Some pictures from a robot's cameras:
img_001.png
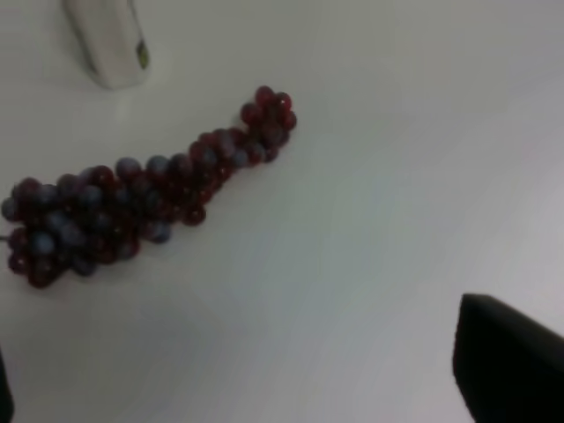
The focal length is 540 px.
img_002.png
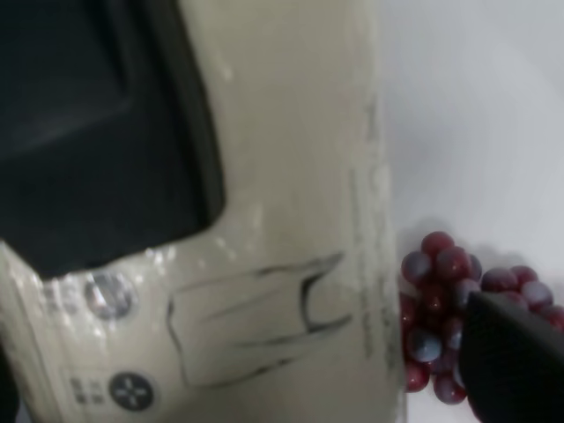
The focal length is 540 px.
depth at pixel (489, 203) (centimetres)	33.9
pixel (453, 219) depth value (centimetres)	33.9
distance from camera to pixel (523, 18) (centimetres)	36.5
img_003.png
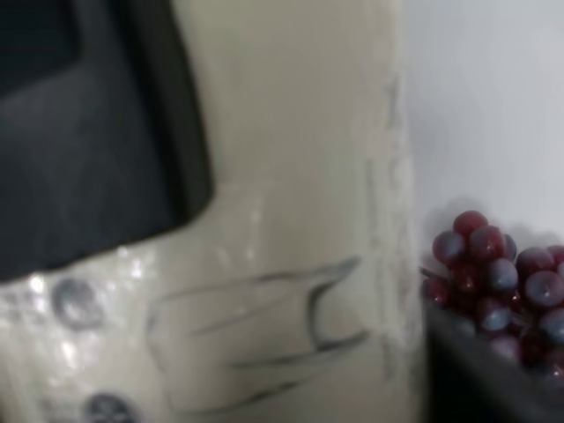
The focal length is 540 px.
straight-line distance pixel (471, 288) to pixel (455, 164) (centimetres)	8.7
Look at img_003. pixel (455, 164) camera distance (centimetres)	33.9
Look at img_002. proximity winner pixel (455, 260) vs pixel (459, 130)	pixel (455, 260)
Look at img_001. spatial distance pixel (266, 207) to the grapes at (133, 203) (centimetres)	10.9
